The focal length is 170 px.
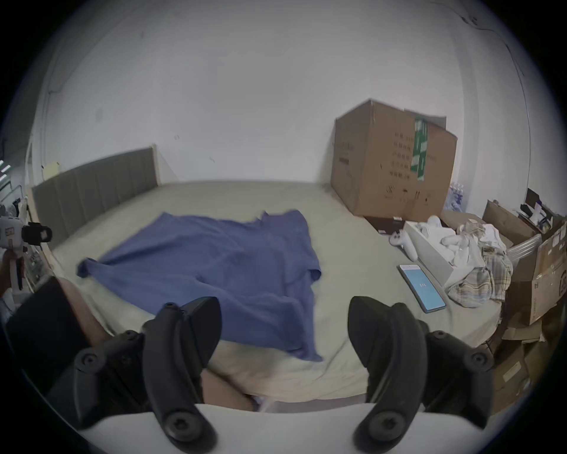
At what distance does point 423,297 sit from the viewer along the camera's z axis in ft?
0.918

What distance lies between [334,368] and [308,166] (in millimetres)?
1215

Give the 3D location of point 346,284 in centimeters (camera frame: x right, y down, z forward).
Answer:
(14.2, 13.0, 34.9)

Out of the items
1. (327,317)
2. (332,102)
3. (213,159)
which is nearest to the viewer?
(327,317)

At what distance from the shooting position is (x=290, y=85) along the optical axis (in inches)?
36.29

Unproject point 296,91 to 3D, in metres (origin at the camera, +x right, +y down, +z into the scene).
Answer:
(0.097, -0.970, 0.940)

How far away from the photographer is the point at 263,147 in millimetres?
1143

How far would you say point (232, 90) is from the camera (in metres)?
0.941

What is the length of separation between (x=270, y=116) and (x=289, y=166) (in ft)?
1.327

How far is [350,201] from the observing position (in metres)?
0.727

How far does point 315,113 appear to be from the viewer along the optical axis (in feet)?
3.319

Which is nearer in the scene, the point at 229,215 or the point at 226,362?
the point at 226,362

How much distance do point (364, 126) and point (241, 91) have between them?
96.8 cm

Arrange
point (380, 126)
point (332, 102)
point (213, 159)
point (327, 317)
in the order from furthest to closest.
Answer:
1. point (213, 159)
2. point (332, 102)
3. point (380, 126)
4. point (327, 317)

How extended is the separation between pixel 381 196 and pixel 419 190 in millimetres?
210

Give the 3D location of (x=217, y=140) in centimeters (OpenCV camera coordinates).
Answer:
(-50.8, -67.1, 112.1)

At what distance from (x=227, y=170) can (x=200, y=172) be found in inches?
9.53

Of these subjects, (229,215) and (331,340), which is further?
(229,215)

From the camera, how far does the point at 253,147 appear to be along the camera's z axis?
114.6cm

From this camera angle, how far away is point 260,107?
3.306 ft

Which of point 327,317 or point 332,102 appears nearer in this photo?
point 327,317

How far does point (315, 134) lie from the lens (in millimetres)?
1083

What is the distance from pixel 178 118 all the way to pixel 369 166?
57.07 inches
